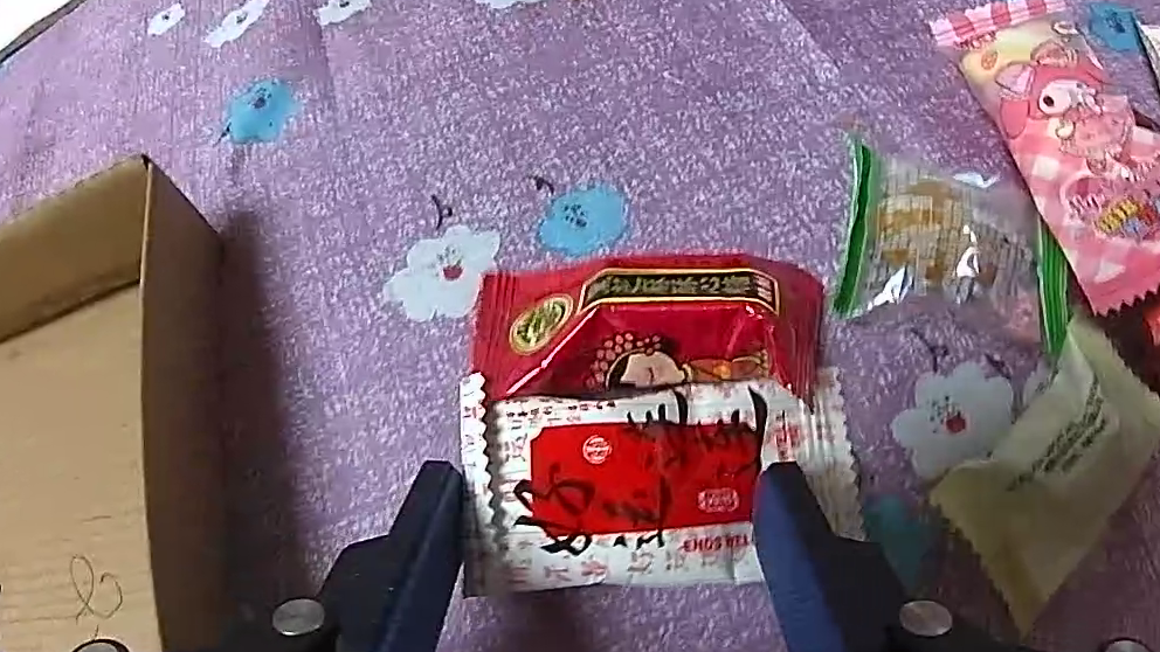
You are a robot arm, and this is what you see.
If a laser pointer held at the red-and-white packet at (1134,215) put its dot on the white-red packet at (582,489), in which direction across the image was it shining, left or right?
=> left
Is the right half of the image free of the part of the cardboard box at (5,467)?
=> yes
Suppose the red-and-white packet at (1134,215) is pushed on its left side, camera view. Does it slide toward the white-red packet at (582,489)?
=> no
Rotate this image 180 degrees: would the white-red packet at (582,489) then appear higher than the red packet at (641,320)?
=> yes
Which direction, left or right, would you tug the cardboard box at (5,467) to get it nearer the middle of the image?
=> right
